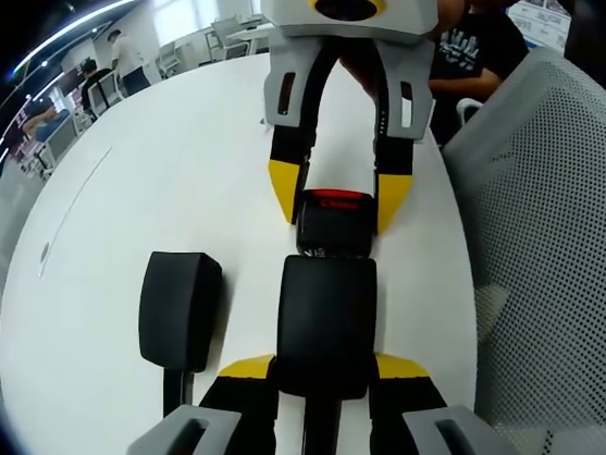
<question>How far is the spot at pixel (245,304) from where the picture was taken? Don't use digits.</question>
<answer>One hundred thirty-five millimetres.</answer>
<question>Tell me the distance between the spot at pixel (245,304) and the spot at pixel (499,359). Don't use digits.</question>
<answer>One hundred eighty-four millimetres.</answer>
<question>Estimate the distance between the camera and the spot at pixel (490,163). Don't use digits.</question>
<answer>One hundred fifty-five millimetres.</answer>
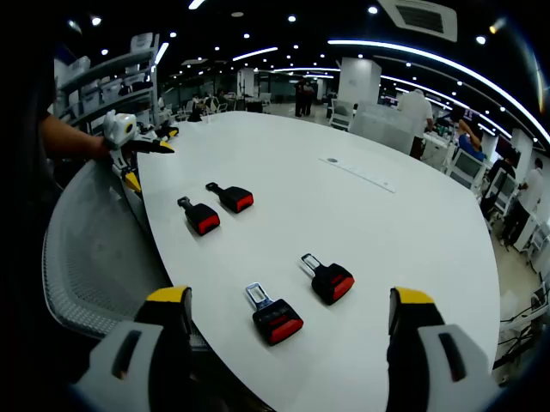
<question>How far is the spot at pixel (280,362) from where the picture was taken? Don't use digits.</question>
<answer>One hundred fifty-one millimetres.</answer>
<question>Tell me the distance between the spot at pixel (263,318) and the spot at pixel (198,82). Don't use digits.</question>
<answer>Five thousand six hundred ninety-eight millimetres.</answer>
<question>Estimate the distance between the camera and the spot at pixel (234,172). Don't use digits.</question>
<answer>Four hundred six millimetres.</answer>
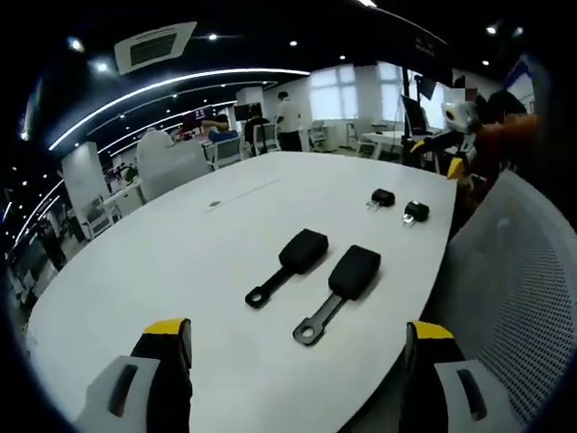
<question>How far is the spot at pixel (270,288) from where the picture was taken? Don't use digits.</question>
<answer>Two hundred fifty-seven millimetres.</answer>
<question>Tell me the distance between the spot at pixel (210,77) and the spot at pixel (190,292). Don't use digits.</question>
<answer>Five thousand four hundred seventy-four millimetres.</answer>
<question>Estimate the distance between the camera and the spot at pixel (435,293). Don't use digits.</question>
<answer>Two hundred seventeen millimetres.</answer>
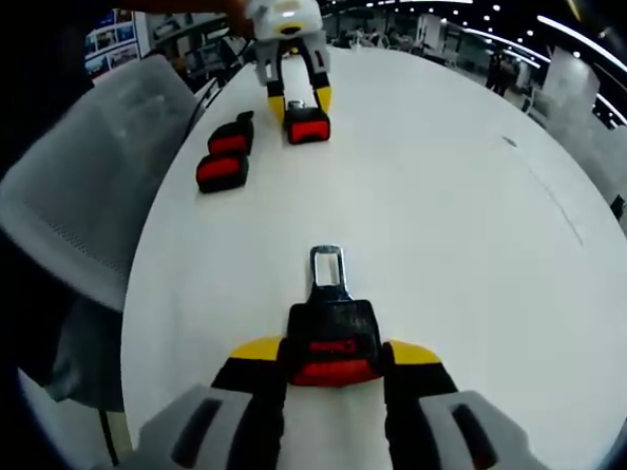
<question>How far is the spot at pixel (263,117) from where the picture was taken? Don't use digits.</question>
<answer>Three hundred ten millimetres.</answer>
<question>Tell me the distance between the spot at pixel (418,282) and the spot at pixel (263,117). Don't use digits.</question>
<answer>Three hundred fourteen millimetres.</answer>
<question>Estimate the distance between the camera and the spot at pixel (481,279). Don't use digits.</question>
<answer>One hundred thirty-seven millimetres.</answer>
